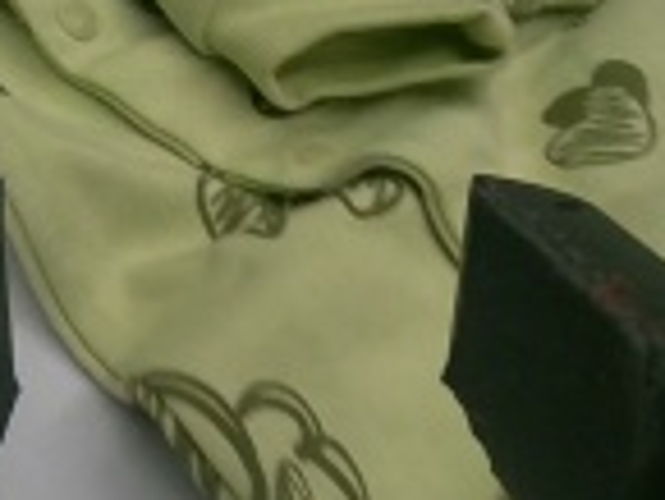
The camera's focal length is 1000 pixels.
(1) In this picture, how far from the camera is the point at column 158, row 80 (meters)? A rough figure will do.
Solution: The point at column 158, row 80 sits about 0.20 m away.
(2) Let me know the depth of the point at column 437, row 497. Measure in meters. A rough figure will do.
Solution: That's 0.16 m.
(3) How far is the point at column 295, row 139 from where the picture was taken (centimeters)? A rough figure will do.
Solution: It's about 21 cm away.
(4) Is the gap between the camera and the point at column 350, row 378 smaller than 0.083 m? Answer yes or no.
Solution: No
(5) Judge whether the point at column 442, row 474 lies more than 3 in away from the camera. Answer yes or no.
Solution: Yes
